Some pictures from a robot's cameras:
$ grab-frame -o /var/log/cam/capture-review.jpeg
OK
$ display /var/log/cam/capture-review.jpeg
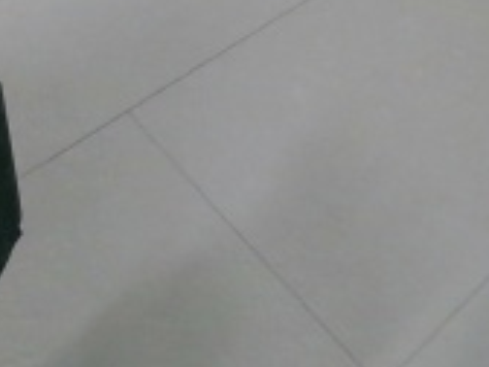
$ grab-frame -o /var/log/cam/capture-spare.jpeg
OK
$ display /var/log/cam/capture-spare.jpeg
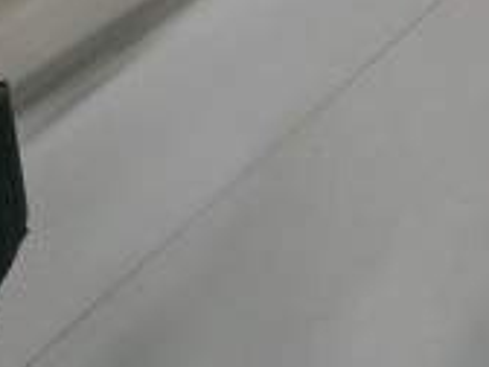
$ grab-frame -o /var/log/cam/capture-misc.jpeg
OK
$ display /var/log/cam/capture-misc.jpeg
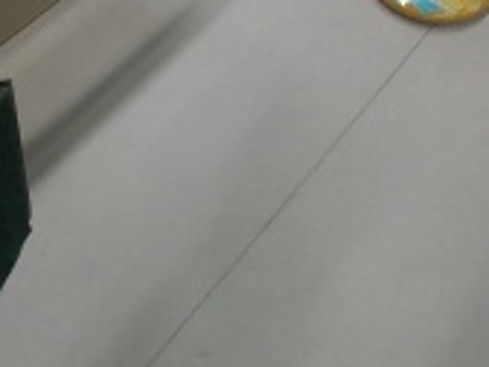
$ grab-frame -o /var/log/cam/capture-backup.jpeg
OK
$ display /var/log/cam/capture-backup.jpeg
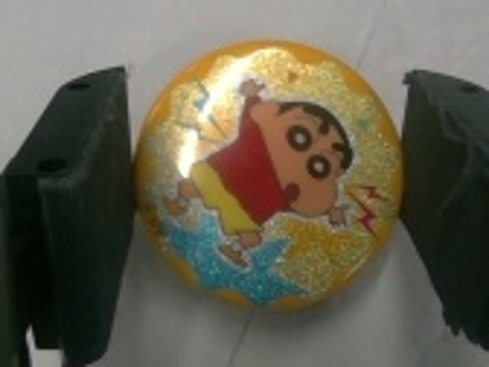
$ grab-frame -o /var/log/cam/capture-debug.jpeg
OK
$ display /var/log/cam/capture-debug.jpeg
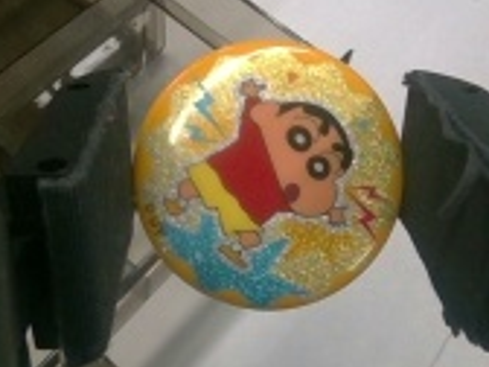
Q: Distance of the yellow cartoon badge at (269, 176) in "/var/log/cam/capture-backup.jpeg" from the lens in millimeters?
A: Roughly 92 mm.
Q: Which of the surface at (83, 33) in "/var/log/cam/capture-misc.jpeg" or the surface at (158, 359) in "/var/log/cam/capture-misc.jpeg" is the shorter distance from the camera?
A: Going with the surface at (158, 359) in "/var/log/cam/capture-misc.jpeg".
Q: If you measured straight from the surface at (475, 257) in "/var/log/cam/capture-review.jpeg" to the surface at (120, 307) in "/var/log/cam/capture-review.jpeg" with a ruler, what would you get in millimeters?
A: That's roughly 88 mm.
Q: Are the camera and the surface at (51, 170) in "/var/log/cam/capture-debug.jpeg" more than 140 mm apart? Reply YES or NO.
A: NO.
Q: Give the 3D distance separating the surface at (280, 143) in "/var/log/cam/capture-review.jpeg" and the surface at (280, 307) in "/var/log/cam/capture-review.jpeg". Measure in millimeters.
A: Around 44 mm, point to point.
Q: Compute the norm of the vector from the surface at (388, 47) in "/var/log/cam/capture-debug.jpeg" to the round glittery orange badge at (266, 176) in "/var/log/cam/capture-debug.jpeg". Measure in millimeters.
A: Straight line: 176 mm.
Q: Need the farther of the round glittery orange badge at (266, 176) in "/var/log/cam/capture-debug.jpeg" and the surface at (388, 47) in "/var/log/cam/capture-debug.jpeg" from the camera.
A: The surface at (388, 47) in "/var/log/cam/capture-debug.jpeg" is farther.
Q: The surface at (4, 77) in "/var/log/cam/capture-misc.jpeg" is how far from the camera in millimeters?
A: It's 182 mm away.
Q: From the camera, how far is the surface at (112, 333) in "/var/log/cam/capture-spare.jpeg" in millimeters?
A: It's roughly 153 mm from the lens.
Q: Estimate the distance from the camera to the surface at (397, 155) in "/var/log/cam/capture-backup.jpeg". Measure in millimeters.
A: Maybe 96 mm.
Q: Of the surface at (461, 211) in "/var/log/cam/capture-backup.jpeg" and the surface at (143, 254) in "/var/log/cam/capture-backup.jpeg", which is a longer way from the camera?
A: I'd go with the surface at (143, 254) in "/var/log/cam/capture-backup.jpeg".
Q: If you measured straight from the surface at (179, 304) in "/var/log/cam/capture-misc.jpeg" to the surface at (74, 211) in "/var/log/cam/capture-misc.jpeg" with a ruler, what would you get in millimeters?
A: Best guess: 38 mm.
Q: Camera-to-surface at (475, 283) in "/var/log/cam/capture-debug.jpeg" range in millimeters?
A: About 79 mm from the camera.
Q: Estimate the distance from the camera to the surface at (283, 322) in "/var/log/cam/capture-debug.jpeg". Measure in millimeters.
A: That's 192 mm.
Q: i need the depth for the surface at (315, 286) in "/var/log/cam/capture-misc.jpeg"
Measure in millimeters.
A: Approximately 162 mm.
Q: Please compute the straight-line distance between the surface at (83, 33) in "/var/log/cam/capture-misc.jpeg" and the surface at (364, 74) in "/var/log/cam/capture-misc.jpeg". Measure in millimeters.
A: roughly 87 mm
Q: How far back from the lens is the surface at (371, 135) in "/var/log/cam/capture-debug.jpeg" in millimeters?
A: The depth is 94 mm.
